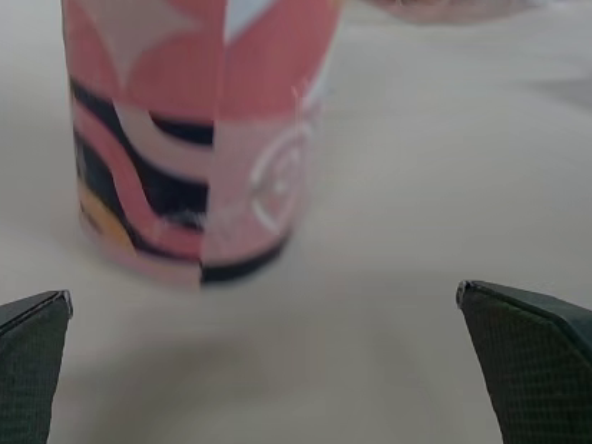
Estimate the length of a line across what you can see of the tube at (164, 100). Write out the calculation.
True size ≈ 6.1 cm
Opposite edges: (69, 100), (318, 100)
Size in the image = 318 - 69 = 249 px
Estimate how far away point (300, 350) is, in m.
0.132
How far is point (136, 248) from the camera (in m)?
0.146
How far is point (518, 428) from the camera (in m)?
0.085
